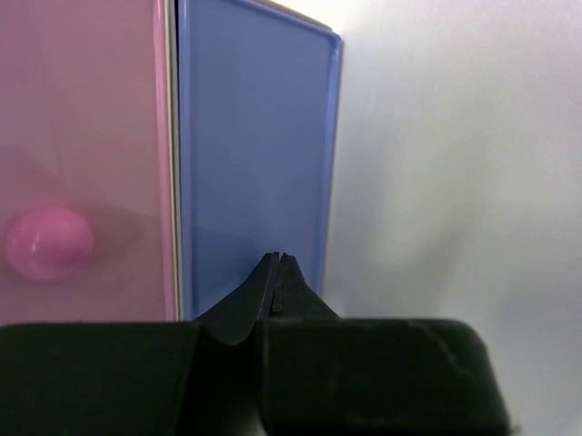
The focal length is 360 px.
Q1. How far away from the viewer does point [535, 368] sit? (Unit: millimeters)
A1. 122

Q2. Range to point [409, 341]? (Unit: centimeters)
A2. 3.3

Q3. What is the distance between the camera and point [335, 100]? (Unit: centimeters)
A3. 15.9

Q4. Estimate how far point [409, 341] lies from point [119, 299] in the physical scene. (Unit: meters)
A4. 0.110

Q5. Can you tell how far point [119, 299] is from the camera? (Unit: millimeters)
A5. 118

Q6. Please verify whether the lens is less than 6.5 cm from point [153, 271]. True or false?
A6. False.

